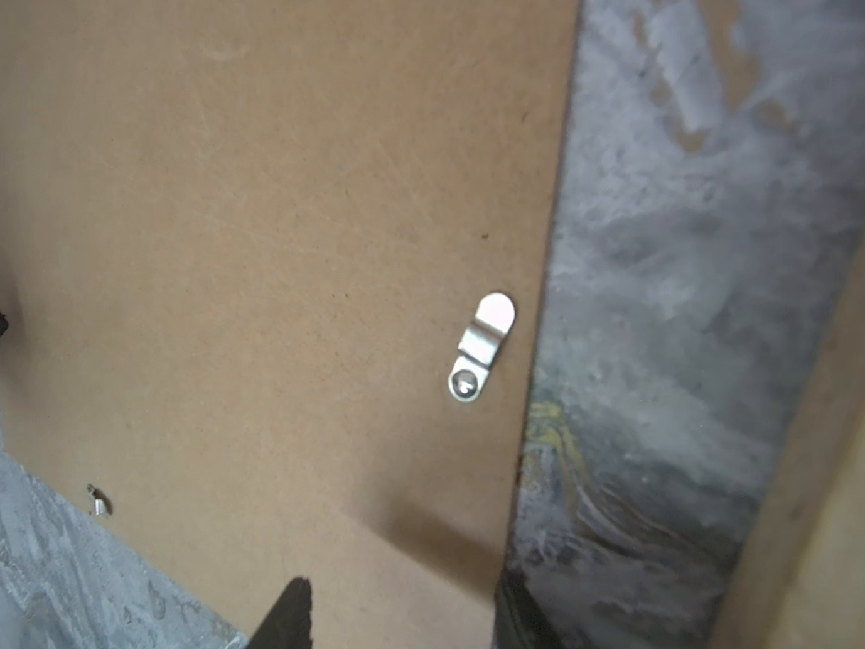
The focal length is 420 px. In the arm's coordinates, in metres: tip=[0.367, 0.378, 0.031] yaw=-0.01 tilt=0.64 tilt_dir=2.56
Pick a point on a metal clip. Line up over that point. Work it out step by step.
Metal clip: pixel (486, 332)
Going straight down, the gripper lands at: (425, 569)
Offset right in the image ≈ 0.015 m
Offset up in the image ≈ 0.056 m
Image right, in the arm's axes = (cos(yaw), sin(yaw)) = (cos(-0.01), sin(-0.01)) = (1.000, -0.010)
Image up, in the arm's axes = (-sin(yaw), cos(yaw)) = (0.010, 1.000)
Move = offset right × image right + offset up × image up = 0.015 × (1.000, -0.010) + 0.056 × (0.010, 1.000) = (0.016, 0.056) m
Target = tip + move = (0.367, 0.378) + (0.016, 0.056) = (0.383, 0.434) m
Distance to move = √(0.016² + 0.056²) = 0.058 m
Already lined up (within 0.02 m)? 0.058 ≥ 0.02, so no
